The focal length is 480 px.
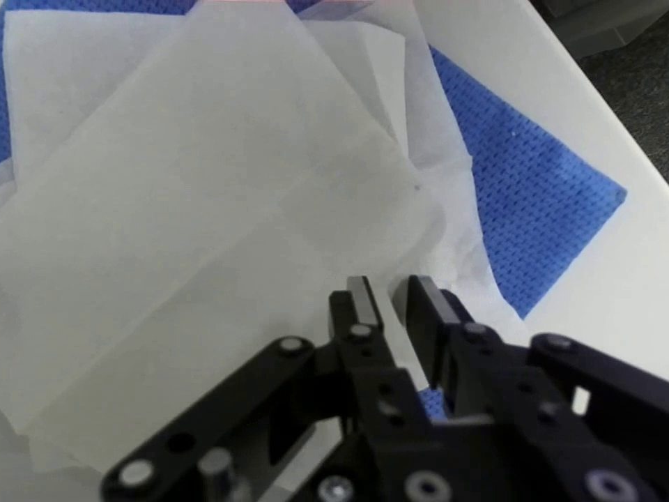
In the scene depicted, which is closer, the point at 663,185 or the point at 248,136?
the point at 248,136

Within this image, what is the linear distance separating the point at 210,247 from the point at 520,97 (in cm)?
13.8

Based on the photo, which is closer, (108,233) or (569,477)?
(569,477)

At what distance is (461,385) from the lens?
11.8 cm

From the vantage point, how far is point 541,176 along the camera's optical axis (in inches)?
7.73

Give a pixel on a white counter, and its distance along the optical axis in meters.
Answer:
[630, 300], 0.218 meters

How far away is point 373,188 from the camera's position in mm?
186

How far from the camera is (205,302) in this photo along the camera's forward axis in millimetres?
197

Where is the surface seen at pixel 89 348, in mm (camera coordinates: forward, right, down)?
(200, -107, 43)

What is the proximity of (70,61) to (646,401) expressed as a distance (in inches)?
8.11

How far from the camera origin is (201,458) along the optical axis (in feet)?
0.27

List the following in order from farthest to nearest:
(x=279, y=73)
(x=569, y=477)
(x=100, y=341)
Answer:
(x=100, y=341), (x=279, y=73), (x=569, y=477)

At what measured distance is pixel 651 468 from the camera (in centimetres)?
10.4

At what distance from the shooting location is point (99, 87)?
17.7cm

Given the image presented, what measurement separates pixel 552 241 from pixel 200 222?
0.14 m

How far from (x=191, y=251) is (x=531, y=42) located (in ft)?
0.52

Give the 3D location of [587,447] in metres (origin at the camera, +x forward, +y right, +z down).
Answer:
(0.080, 0.040, 0.031)

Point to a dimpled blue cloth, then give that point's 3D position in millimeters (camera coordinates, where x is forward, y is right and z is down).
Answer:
(532,188), at (197, 78, -25)

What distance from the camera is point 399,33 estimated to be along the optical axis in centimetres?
17.9
